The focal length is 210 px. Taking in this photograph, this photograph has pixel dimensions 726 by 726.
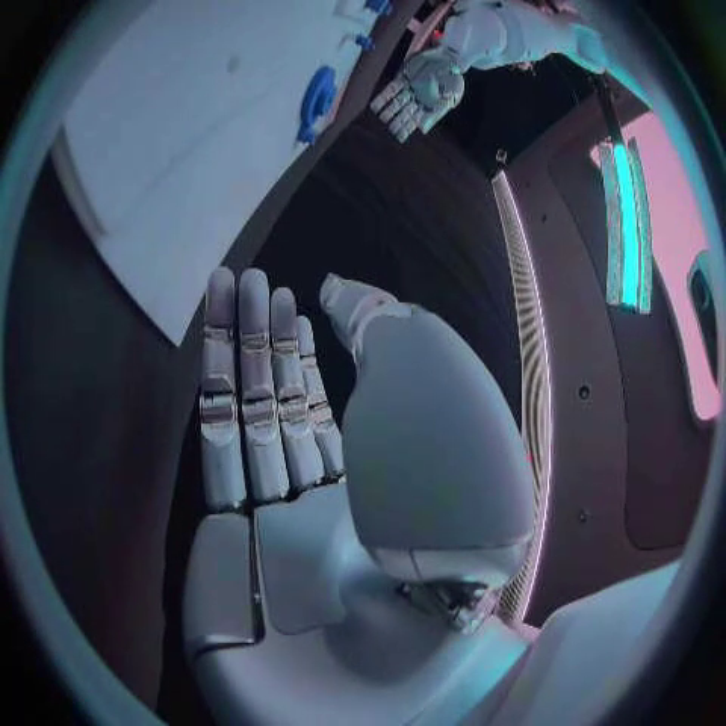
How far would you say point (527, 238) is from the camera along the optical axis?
1.542 metres

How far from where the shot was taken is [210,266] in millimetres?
155
